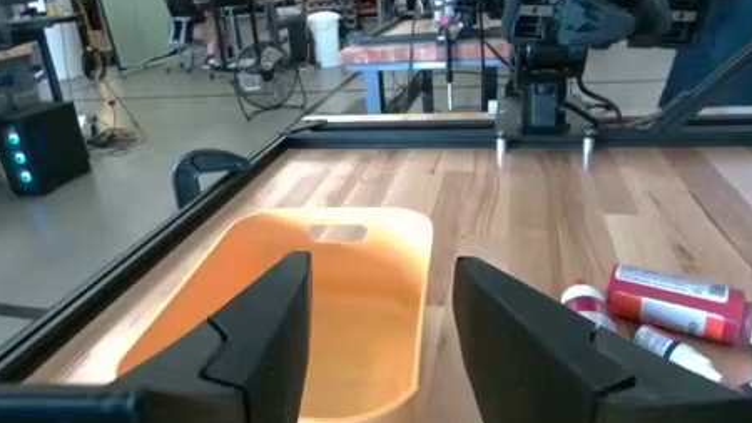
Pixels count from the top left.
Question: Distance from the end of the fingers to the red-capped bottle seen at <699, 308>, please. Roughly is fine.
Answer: 317 millimetres

